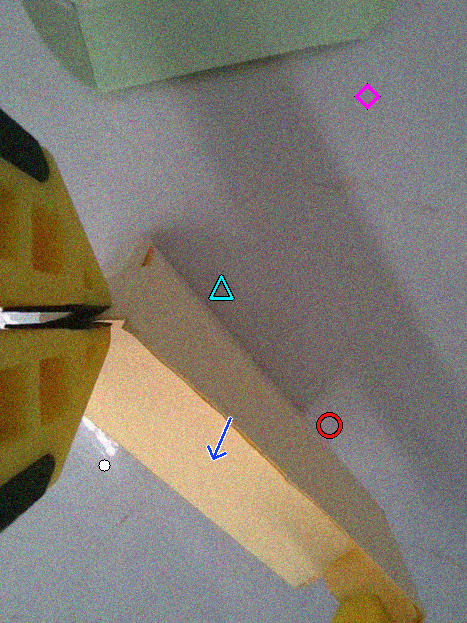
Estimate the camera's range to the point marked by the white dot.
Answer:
25.0 cm
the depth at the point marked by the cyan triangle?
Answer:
23.1 cm
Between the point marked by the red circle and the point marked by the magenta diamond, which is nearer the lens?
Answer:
The point marked by the magenta diamond
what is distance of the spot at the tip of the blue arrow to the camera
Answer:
13.6 cm
